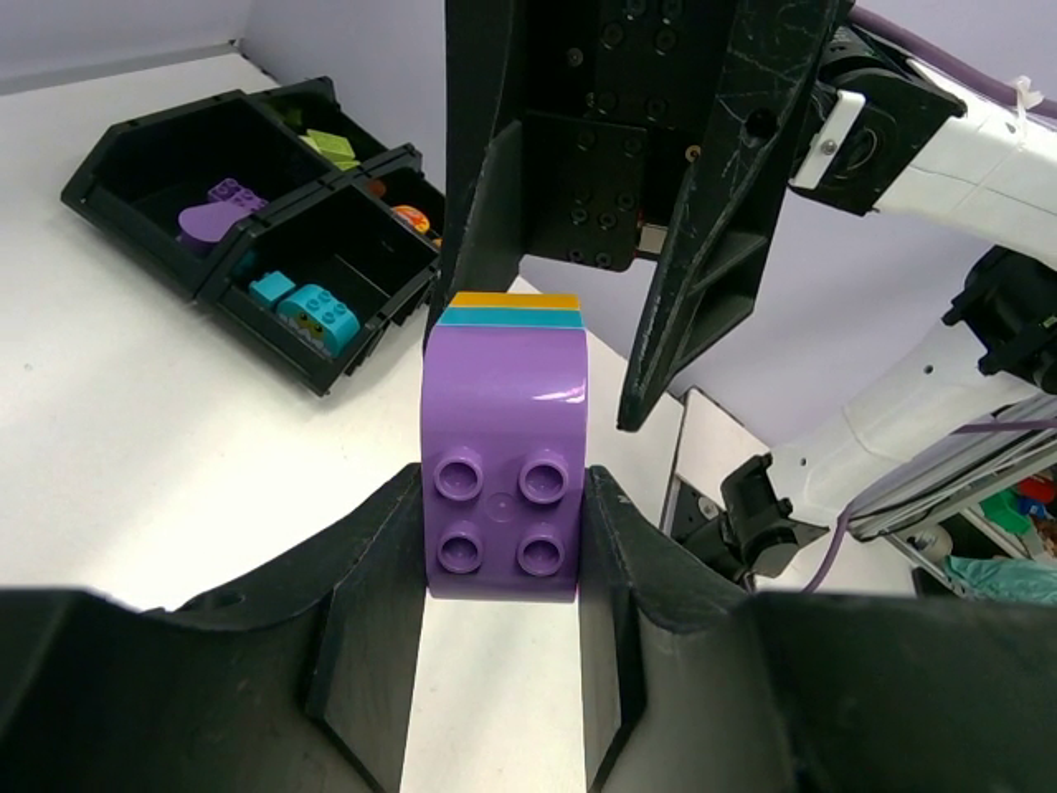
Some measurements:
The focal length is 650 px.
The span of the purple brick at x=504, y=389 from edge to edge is 3.1 cm.
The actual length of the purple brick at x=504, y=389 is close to 5.5 cm.
